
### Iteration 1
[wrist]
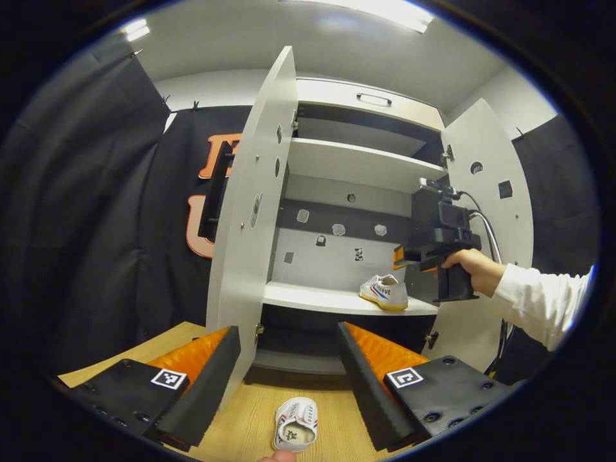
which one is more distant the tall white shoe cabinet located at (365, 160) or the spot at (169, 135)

spot at (169, 135)

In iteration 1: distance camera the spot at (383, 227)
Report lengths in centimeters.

73.6


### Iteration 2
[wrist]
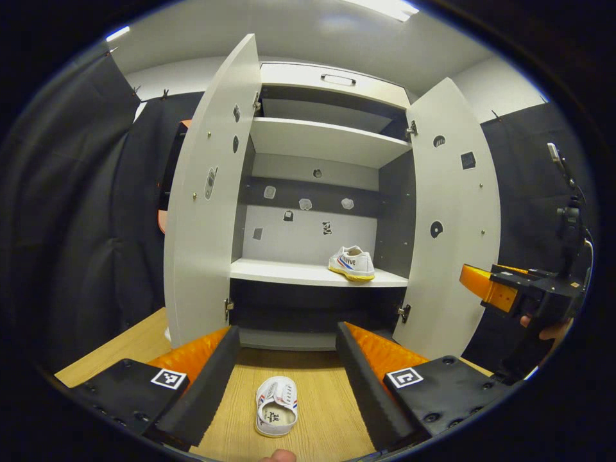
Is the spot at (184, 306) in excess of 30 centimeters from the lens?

No


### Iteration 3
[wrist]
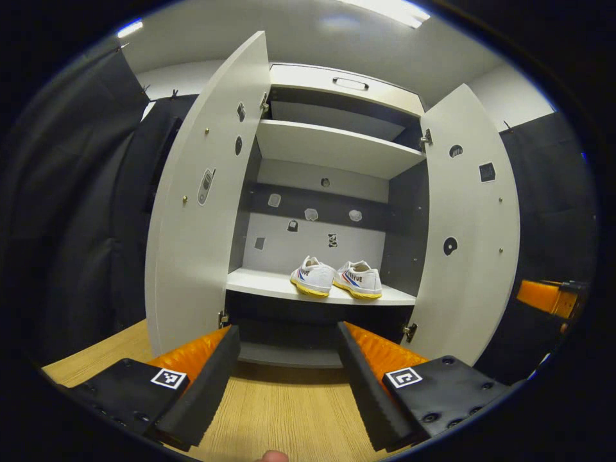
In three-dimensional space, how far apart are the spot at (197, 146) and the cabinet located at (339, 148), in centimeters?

46.6

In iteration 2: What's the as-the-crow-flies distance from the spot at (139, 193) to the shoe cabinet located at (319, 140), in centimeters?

89.6

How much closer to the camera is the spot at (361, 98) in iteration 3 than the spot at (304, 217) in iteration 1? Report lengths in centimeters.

25.2


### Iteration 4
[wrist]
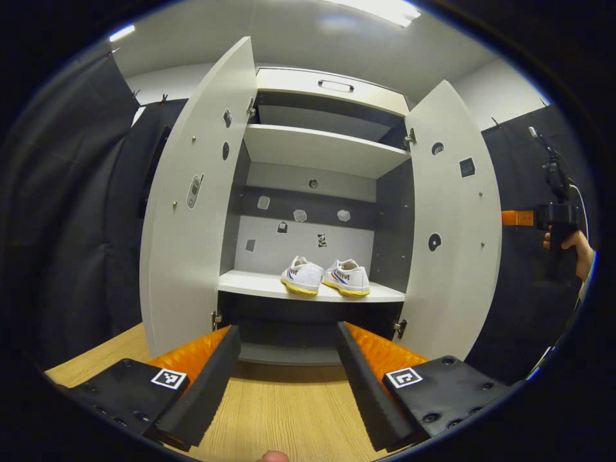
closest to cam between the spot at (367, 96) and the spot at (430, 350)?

spot at (430, 350)

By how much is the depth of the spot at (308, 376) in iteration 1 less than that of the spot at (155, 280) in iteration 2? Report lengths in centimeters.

30.6

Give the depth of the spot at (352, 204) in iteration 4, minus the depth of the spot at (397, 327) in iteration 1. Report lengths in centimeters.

15.8

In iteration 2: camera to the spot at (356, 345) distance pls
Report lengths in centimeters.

11.0

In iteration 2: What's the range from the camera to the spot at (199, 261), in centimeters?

25.7

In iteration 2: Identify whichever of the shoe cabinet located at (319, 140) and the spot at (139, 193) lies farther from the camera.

spot at (139, 193)

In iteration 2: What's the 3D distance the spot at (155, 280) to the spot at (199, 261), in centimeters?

85.3

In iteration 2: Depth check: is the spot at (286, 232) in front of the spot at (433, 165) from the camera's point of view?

No

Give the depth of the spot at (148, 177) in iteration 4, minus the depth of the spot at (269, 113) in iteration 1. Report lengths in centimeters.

48.3

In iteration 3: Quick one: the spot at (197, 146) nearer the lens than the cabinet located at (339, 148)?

Yes

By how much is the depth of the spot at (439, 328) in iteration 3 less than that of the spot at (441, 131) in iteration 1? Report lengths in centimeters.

13.5

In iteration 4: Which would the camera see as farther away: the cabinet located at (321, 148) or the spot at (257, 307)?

spot at (257, 307)

